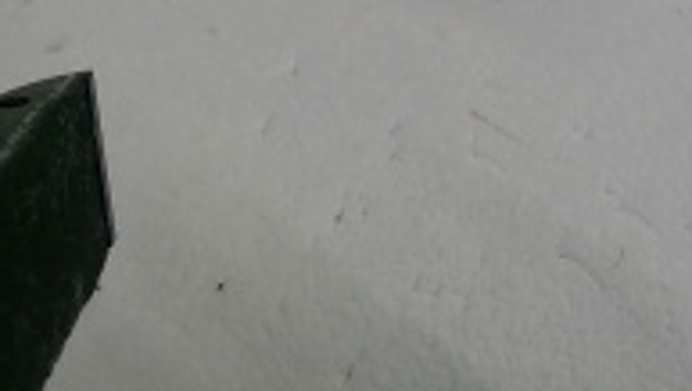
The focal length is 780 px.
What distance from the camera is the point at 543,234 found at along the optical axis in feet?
0.524

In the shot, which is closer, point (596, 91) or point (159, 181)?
point (159, 181)

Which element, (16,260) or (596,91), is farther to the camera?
(596,91)

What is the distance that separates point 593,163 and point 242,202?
7.7 centimetres

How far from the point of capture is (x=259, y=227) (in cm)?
15.5

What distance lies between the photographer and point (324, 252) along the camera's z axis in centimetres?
15.3

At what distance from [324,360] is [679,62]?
120 mm

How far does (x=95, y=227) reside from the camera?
10.4 cm

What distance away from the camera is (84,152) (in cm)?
10.2

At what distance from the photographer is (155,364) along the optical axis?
0.137 meters

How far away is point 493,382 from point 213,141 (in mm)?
76

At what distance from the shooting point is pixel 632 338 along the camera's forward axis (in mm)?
148

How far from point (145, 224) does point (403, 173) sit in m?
0.054

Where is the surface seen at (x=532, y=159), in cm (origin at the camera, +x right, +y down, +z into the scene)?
(4.1, -0.8, 17.1)

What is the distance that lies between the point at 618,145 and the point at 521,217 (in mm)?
33

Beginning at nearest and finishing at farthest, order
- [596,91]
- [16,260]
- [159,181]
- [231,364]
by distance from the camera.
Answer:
1. [16,260]
2. [231,364]
3. [159,181]
4. [596,91]

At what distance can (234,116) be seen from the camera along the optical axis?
0.564 feet

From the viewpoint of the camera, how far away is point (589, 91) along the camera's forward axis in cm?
18.5

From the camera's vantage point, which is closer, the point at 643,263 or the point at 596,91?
the point at 643,263

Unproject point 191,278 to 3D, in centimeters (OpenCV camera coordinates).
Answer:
(-2.9, 1.5, 14.8)

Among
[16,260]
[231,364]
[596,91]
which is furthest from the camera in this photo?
[596,91]

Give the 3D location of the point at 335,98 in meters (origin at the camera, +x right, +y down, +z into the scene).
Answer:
(-0.002, -0.022, 0.178)

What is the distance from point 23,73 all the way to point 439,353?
11.1 cm
